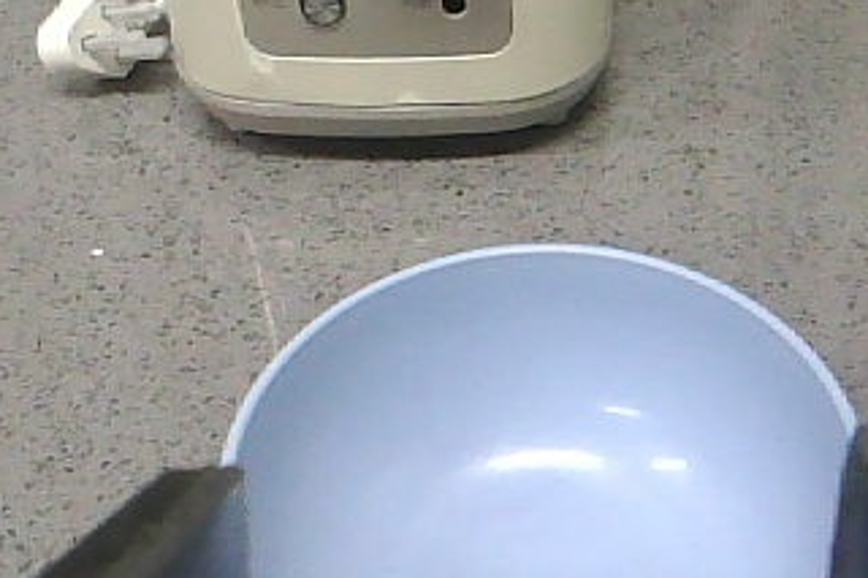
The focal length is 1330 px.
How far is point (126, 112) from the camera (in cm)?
47.8
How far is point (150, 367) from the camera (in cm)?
37.8
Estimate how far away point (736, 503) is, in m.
0.318
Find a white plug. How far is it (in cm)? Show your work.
Position in the image: (93, 33)
Opposite edges: (39, 35), (147, 35)
Apparent size = 147 - 39 = 108 px
Real size ≈ 3.6 cm
Distance from the camera = focal length × real size / apparent size = 1330 × 3.6 / 108 = 44.3 cm
